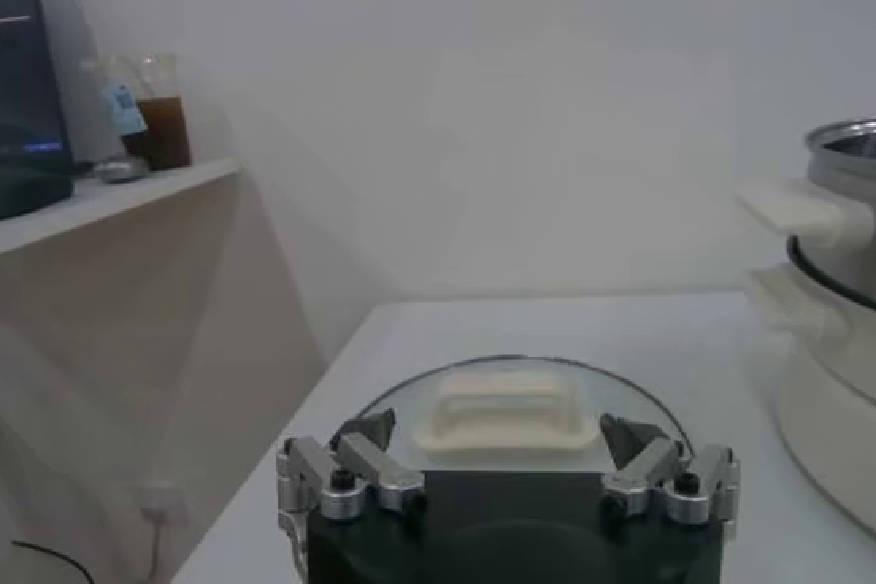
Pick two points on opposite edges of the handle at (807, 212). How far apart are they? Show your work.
Physical size ≈ 8.0 cm
Edge pixels: (744, 187), (871, 238)
Size in pixels = √((871 − 744)² + (238 − 187)²) = 137 px
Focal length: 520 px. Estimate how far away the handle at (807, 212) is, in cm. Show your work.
Distance = focal length × physical size ÷ size in pixels = 520 × 8.0 ÷ 137 = 30.4 cm
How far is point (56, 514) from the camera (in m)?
1.024
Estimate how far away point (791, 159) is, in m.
0.565
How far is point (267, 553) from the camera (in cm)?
35.4
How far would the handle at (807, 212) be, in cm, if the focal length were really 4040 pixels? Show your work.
Distance = focal length × physical size ÷ size in pixels = 4040 × 8.0 ÷ 137 = 235.9 cm
